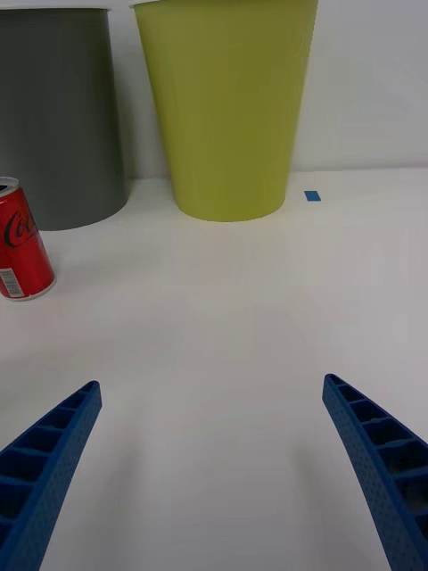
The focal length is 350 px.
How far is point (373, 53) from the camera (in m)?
0.49
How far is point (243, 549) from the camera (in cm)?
16.9
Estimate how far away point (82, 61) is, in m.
0.37
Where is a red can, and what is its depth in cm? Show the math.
Position in the image: (22, 240)
Endpoints: (27, 201), (27, 298)
Size in the image = 298 - 201 = 97 px
Physical size ≈ 9.1 cm
Distance from the camera = focal length * physical size / size in the image = 350 * 9.1 / 97 = 32.8 cm
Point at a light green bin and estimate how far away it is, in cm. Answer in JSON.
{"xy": [228, 108], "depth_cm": 36.3}
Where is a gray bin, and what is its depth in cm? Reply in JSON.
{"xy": [58, 117], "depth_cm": 37.8}
